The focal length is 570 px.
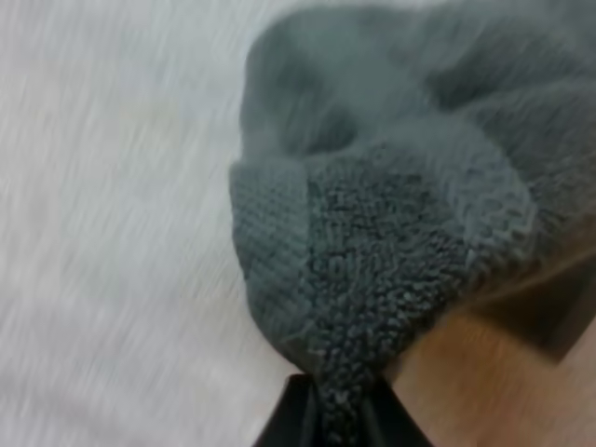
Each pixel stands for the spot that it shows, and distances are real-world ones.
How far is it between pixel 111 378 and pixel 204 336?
5.2cm

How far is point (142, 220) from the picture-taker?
0.301m

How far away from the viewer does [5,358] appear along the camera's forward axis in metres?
0.293

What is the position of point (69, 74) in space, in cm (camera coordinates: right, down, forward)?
(-12.5, -8.4, 30.4)

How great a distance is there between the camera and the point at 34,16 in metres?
0.304

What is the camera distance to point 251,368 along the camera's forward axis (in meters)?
0.302

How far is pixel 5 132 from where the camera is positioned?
0.299 m

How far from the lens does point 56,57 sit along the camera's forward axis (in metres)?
0.304

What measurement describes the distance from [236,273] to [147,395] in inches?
3.06

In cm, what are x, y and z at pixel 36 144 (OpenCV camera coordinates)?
(-14.0, -4.6, 30.0)

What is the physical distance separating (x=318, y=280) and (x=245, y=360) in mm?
199

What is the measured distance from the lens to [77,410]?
0.295 metres

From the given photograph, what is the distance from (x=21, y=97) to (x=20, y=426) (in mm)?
171

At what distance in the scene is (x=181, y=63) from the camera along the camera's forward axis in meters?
0.308

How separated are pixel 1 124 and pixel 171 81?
0.091 m

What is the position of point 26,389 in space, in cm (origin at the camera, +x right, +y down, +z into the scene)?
(-14.3, 8.1, 29.3)

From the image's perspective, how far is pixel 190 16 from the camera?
1.016 feet

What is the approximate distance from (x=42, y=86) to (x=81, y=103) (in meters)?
0.022
